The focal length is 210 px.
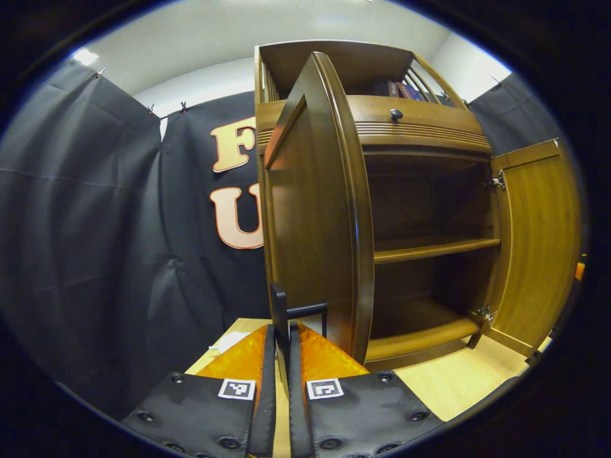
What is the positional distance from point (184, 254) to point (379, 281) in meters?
0.881

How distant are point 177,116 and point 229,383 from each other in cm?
137.0

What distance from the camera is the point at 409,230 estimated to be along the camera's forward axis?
68.2 cm

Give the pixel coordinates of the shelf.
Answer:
(429, 245)

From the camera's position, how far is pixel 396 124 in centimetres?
33.4

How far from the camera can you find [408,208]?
672mm

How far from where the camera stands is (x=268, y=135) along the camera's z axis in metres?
0.351

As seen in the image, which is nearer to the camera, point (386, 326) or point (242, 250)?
point (386, 326)

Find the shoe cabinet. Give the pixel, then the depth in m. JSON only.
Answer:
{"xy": [422, 133], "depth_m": 0.330}

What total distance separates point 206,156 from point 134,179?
378 millimetres

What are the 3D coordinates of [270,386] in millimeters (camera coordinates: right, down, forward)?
(-12, 76, 61)

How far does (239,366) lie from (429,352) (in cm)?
57.4

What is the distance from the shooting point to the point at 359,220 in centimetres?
12.4

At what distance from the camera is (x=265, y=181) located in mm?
356

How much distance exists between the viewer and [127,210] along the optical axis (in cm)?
60.7

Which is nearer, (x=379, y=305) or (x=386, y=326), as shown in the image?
(x=386, y=326)

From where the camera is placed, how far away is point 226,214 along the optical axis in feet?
2.785

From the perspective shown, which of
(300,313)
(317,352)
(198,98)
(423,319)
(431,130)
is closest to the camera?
(317,352)

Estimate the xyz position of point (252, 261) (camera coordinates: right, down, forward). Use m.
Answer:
(-0.236, 0.167, 0.877)
